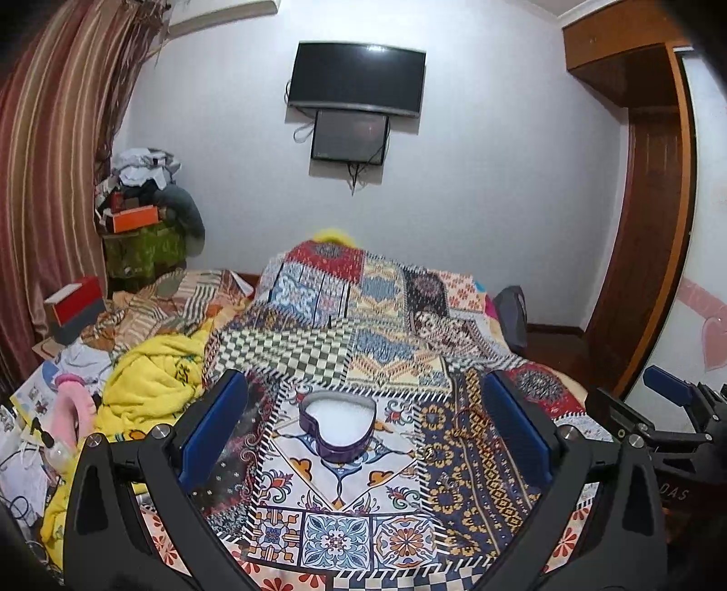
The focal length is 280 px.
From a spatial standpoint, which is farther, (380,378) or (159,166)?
(159,166)

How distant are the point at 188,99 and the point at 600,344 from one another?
3413 millimetres

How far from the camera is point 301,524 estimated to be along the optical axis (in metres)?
0.20

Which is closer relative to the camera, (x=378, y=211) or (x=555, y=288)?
(x=378, y=211)

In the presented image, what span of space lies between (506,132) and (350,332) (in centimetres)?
161.6

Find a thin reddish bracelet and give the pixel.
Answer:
(468, 421)

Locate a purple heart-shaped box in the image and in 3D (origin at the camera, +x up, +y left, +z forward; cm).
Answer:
[339, 428], at (-16.8, 3.2, 31.9)

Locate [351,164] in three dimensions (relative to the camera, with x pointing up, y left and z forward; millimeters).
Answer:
(726, 76, 1465)

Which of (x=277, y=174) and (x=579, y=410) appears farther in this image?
(x=277, y=174)

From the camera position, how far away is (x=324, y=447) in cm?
28.4

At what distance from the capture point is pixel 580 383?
54.57 inches

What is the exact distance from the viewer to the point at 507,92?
4.063 feet

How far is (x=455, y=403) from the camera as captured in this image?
40.5 cm

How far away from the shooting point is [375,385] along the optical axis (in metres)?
0.42

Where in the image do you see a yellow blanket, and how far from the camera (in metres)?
(150, 378), 0.392 metres

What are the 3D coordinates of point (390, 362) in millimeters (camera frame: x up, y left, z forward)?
(-116, -45, 460)

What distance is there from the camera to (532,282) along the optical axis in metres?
1.74

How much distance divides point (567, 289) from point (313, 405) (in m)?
2.17

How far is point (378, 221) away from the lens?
1.60m

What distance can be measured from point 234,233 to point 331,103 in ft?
3.23

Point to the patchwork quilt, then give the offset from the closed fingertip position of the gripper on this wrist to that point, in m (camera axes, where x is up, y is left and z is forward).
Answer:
(336, 491), offset (-0.178, 0.029, 0.113)
